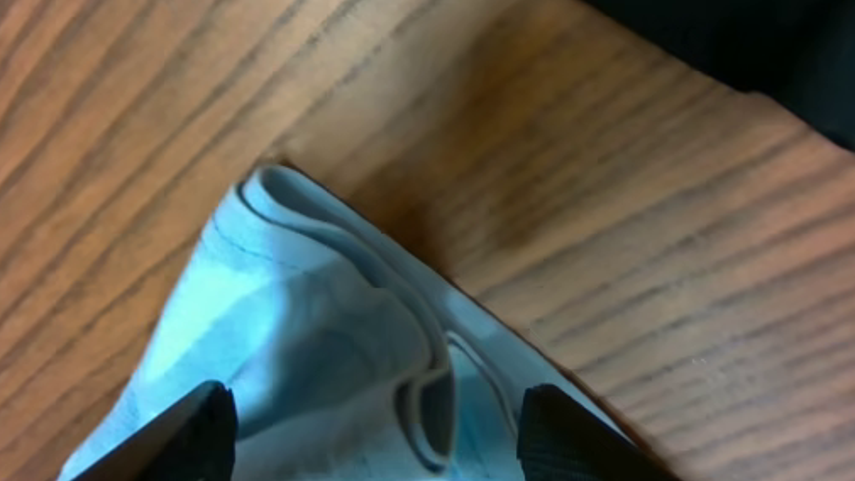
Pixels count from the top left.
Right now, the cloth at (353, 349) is 1.8 cm from the gripper tips.
